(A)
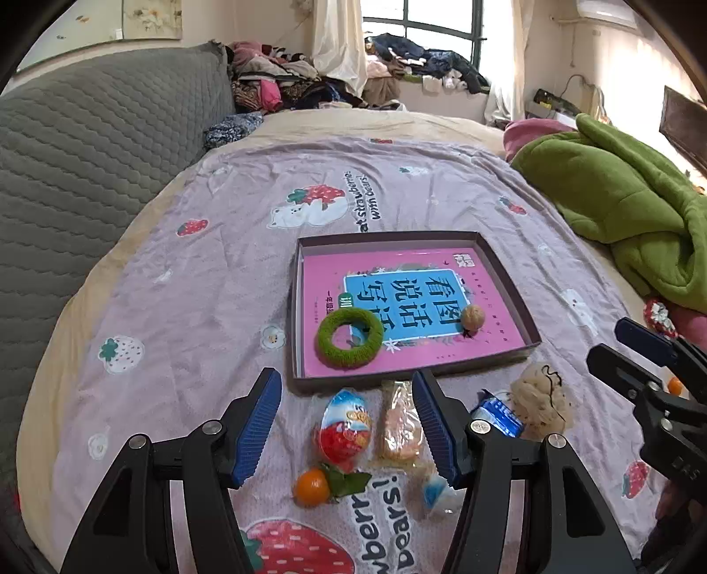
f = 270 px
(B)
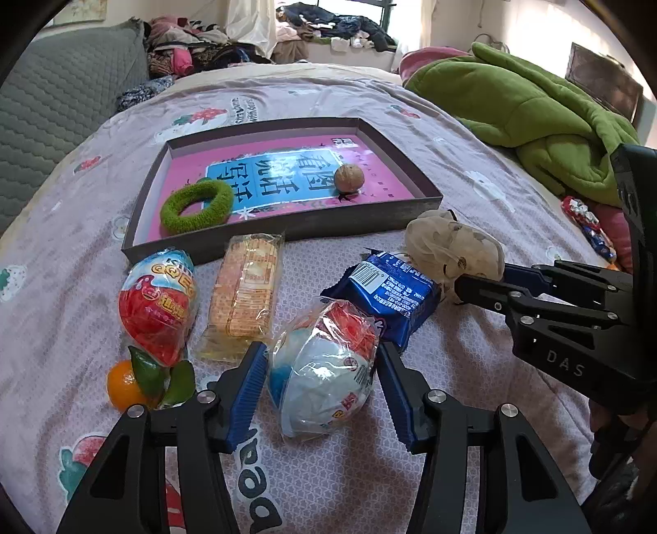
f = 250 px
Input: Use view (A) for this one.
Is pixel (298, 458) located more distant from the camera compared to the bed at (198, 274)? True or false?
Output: false
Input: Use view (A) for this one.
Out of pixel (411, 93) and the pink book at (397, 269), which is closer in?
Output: Looks like the pink book at (397, 269).
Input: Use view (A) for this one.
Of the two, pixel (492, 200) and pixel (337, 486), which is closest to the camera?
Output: Pixel (337, 486), it seems.
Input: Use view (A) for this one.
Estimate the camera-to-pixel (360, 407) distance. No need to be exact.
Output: I'd say 23 centimeters.
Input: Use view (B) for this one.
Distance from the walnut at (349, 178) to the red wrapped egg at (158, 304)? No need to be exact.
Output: Approximately 20 centimeters.
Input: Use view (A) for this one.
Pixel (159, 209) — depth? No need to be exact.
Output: Roughly 54 centimeters from the viewpoint.
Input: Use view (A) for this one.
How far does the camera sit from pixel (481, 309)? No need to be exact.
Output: Its depth is about 32 centimeters.
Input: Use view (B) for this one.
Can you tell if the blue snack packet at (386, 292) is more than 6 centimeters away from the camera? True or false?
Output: true
